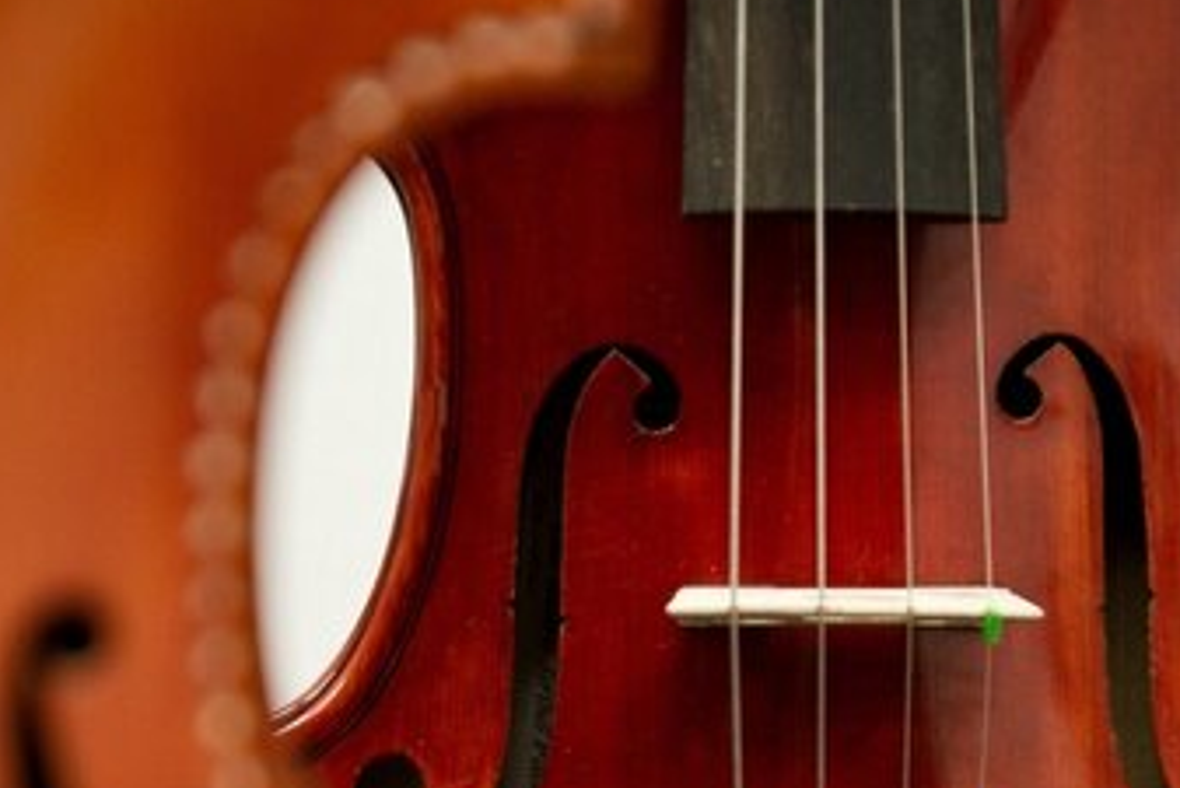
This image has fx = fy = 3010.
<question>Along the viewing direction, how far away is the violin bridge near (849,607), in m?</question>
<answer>0.373 m.</answer>
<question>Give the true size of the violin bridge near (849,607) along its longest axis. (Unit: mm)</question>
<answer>47 mm.</answer>
